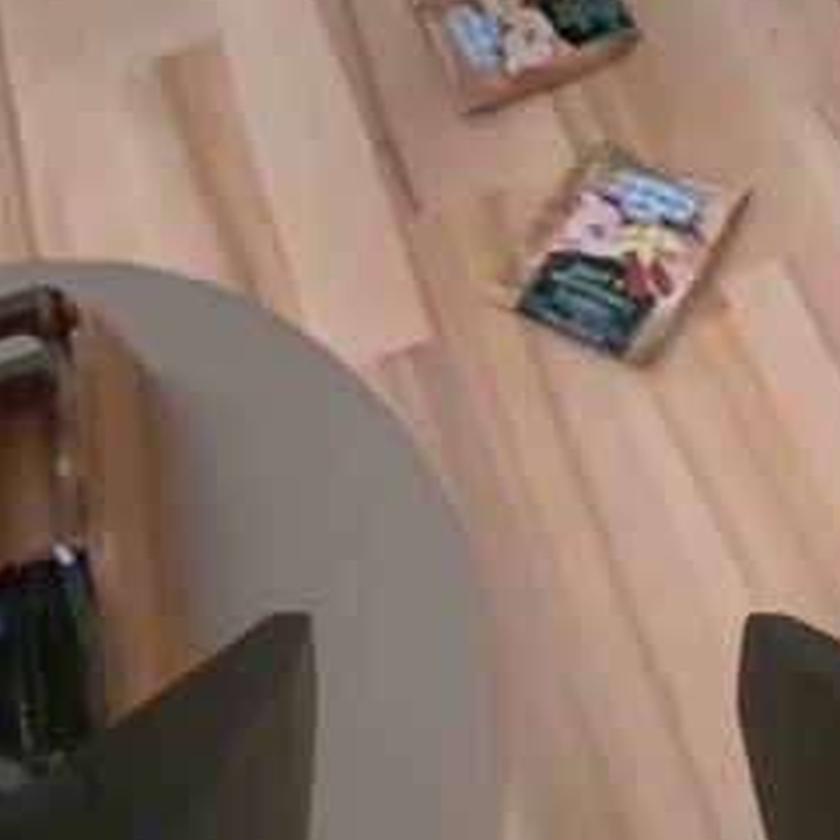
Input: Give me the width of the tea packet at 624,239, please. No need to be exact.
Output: Just about 6 centimetres.
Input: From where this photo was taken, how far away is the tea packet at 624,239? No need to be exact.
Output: 39 centimetres or so.
